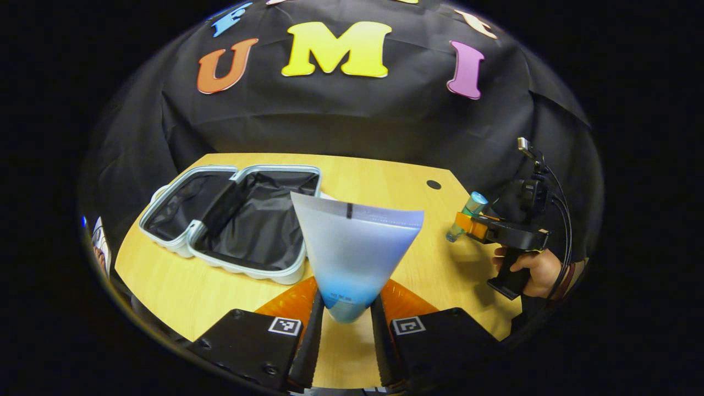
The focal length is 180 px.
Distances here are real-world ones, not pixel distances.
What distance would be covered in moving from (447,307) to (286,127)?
0.73 m

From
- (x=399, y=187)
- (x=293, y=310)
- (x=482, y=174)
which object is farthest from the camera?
(x=482, y=174)

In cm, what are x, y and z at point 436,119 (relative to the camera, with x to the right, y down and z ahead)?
(30.3, -32.4, 50.4)

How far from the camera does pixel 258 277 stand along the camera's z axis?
225 millimetres

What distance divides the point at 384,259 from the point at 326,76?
23.30 inches

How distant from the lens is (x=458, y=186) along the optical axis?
0.56 metres

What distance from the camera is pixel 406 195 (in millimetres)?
479

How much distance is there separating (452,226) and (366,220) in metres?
0.38

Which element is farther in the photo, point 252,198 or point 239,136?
point 239,136

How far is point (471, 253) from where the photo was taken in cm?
33.2

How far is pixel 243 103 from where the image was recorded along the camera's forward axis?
458 millimetres

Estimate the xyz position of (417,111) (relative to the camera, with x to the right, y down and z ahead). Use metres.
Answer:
(0.225, -0.340, 0.492)

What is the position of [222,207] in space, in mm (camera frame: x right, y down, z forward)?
(-277, 17, 302)

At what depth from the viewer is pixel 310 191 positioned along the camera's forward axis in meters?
0.43

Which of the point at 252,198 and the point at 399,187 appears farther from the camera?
the point at 399,187

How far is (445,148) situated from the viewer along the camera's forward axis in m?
0.59

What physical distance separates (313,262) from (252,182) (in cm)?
42.4

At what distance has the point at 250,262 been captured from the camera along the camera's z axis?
24.9cm

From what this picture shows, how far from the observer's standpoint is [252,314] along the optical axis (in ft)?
0.20

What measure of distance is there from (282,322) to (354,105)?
0.60m

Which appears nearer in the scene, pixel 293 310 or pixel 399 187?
pixel 293 310

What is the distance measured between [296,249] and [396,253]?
257 mm

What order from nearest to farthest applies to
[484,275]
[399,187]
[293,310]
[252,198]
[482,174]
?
[293,310]
[484,275]
[252,198]
[399,187]
[482,174]
